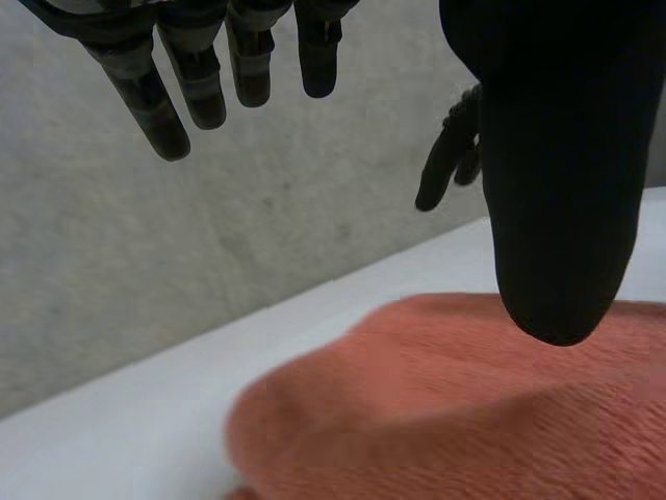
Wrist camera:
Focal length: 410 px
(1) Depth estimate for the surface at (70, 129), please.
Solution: Roughly 0.505 metres from the viewpoint.
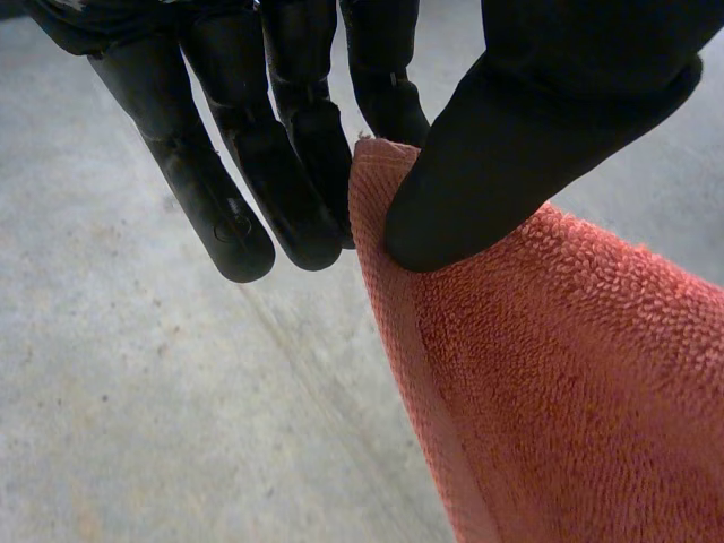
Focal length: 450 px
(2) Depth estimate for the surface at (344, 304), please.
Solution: Roughly 0.804 metres from the viewpoint.
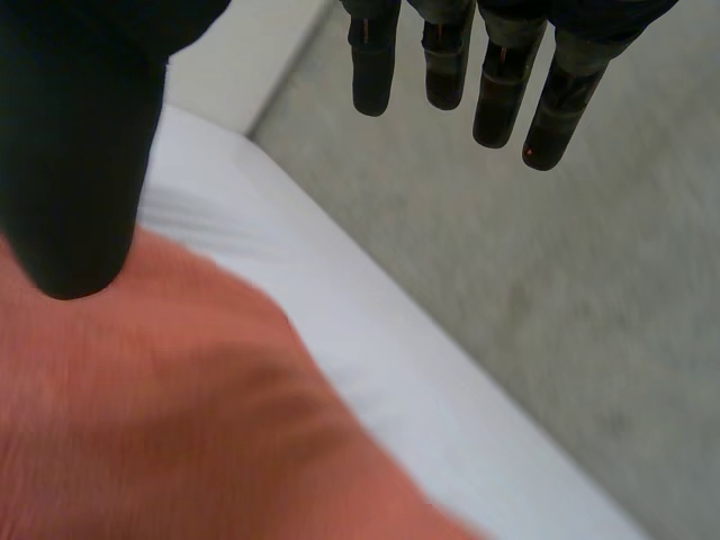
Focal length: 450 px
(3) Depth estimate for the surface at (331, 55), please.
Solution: Roughly 0.803 metres from the viewpoint.
